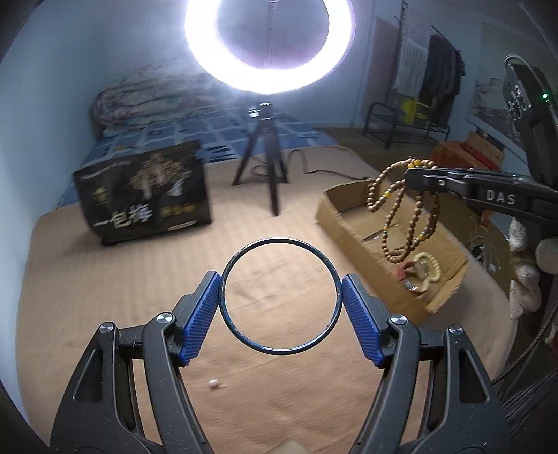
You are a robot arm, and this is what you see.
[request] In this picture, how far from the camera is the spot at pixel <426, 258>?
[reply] It's 32.9 cm away.
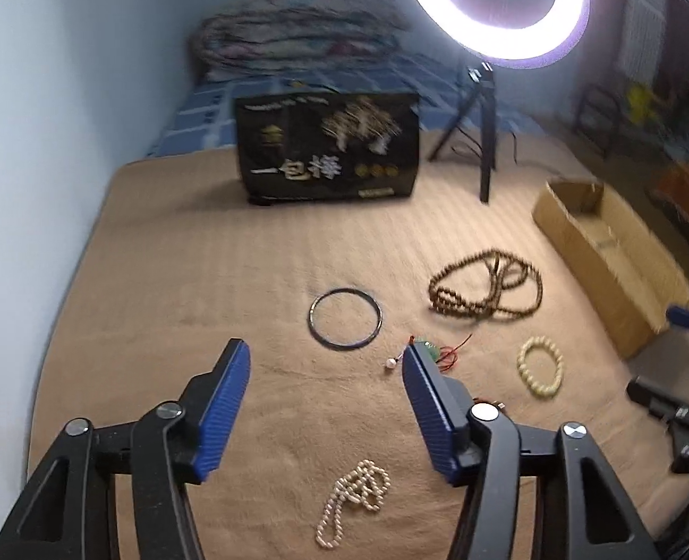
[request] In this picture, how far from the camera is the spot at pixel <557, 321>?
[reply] It's 30.8 cm away.
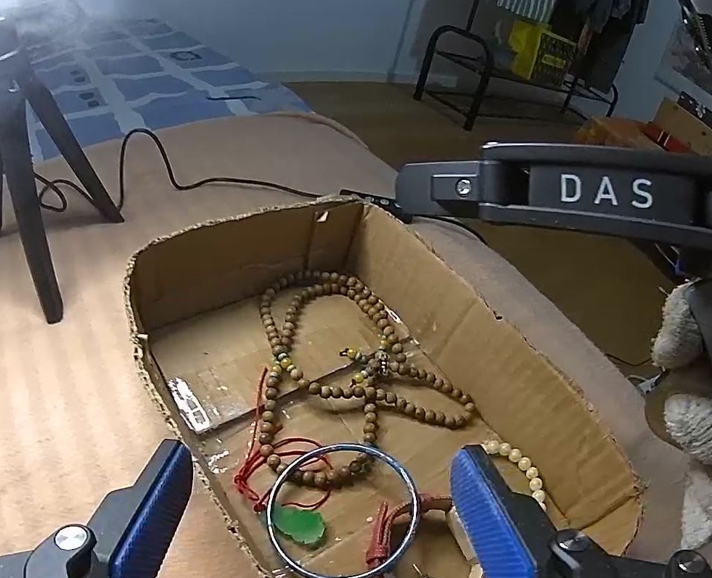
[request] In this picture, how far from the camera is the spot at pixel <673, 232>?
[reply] It's 7.3 cm away.
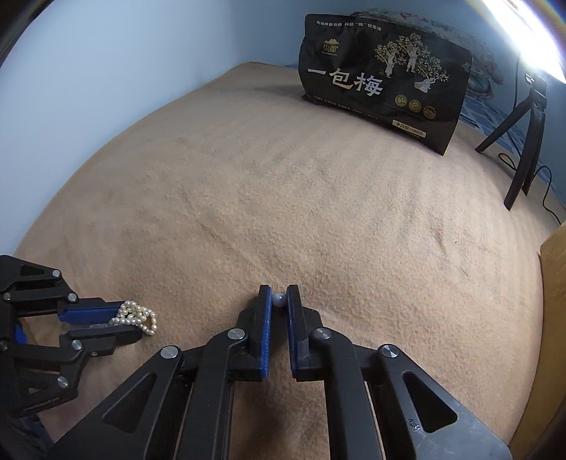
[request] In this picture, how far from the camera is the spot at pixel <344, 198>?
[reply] It's 16.4 cm away.
